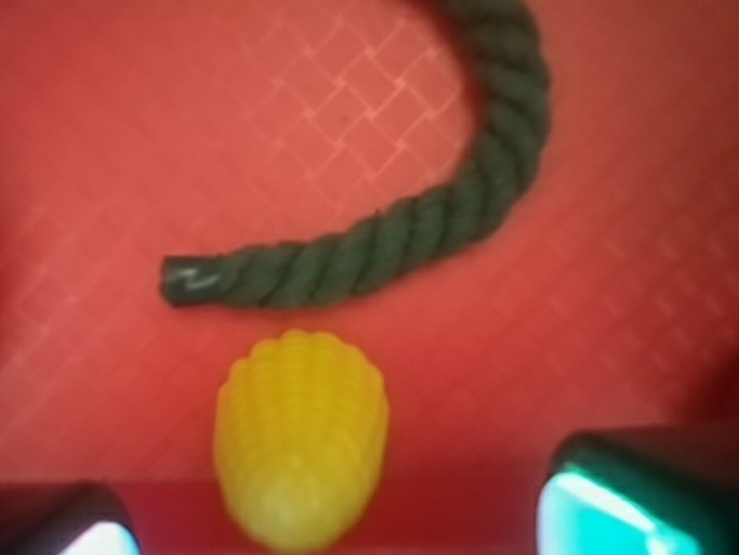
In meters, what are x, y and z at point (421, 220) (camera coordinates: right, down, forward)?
(0.009, -0.010, 0.095)

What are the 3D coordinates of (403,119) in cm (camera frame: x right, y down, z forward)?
(0.6, -3.0, 10.6)

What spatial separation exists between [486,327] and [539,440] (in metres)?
0.026

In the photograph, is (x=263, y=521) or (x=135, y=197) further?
(x=135, y=197)

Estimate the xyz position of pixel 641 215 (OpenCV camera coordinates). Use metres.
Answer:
(0.055, -0.013, 0.111)

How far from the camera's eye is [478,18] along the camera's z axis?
9.9 centimetres

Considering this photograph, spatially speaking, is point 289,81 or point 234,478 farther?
point 289,81

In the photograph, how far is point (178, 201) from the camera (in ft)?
0.335

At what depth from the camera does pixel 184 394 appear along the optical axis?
102 mm

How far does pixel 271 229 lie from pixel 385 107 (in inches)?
1.25

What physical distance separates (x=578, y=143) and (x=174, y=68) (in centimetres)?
7.9

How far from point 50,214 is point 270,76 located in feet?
0.161

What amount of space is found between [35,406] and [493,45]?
10.9cm

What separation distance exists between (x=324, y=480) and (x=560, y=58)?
0.092 metres

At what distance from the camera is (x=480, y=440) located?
0.355 ft

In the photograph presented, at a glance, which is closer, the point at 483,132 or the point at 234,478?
the point at 234,478

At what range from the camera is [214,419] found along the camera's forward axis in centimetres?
10.3

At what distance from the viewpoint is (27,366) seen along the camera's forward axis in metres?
0.099

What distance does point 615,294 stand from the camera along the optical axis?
11.1cm

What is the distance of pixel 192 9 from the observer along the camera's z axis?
0.102m

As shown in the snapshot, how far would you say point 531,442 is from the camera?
0.109m
